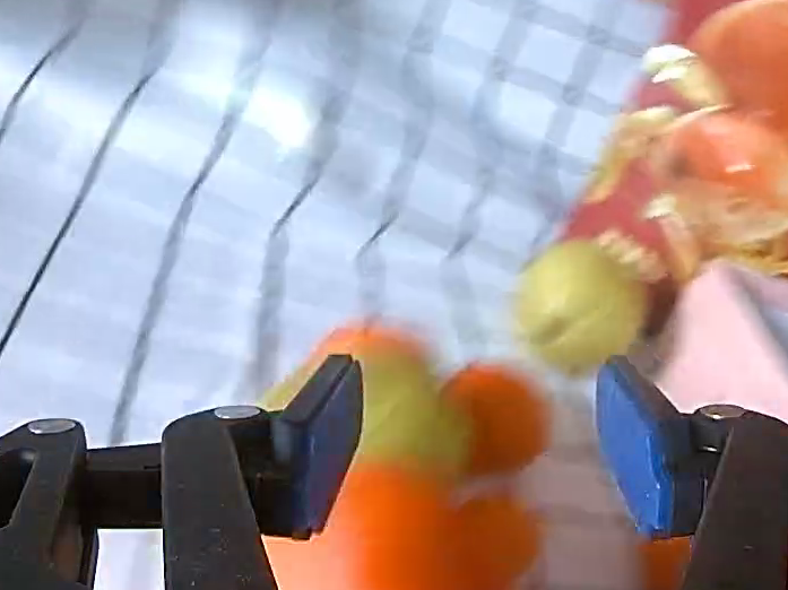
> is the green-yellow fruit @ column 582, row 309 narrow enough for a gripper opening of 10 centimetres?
yes
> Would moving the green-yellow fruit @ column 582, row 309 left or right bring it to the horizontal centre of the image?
left
